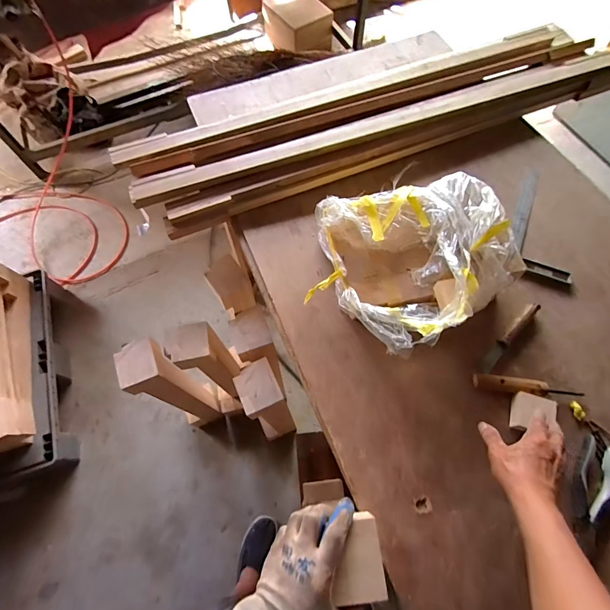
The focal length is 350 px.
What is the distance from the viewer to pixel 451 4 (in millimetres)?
1980

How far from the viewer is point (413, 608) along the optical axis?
0.51 meters

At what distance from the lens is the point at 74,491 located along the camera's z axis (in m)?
1.25

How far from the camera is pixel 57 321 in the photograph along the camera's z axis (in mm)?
1496

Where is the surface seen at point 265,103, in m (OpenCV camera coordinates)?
(-0.107, -0.541, 0.949)

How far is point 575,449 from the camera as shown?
579mm

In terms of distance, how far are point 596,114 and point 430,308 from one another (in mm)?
1544

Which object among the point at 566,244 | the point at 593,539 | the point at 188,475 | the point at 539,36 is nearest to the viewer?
the point at 593,539

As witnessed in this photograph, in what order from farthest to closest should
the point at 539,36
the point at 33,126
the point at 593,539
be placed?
the point at 33,126 > the point at 539,36 > the point at 593,539

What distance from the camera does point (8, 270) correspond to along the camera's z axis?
1.34 metres

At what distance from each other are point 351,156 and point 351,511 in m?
0.71

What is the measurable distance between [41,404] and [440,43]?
1694 millimetres

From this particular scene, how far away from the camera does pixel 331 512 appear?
459 mm

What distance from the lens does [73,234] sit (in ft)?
5.52

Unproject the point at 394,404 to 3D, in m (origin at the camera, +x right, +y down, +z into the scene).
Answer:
(0.159, 0.176, 0.628)

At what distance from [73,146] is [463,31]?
2.03 meters

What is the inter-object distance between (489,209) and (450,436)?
0.40 meters

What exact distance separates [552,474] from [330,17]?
2.26 metres

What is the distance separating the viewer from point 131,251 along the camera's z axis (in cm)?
161.2

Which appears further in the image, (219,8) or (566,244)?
(219,8)

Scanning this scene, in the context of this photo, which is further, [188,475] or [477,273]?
[188,475]

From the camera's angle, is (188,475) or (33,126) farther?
(33,126)

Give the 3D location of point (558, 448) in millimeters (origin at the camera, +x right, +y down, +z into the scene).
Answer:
(352, 200, 491)
